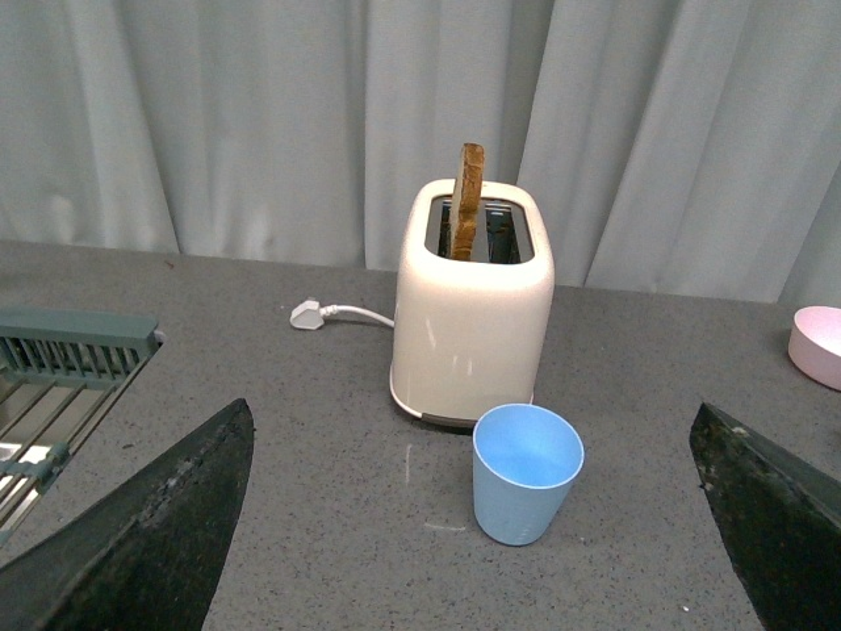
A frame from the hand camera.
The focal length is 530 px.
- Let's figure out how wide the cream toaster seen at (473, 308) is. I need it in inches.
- About 4.9 inches across.
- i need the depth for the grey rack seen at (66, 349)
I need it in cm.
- Looks like 59.5 centimeters.
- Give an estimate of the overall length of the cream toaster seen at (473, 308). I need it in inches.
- 9.5 inches or so.
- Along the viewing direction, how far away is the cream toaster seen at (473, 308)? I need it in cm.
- Somewhere near 40.8 centimeters.
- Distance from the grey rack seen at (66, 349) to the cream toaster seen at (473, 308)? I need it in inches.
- About 19.1 inches.
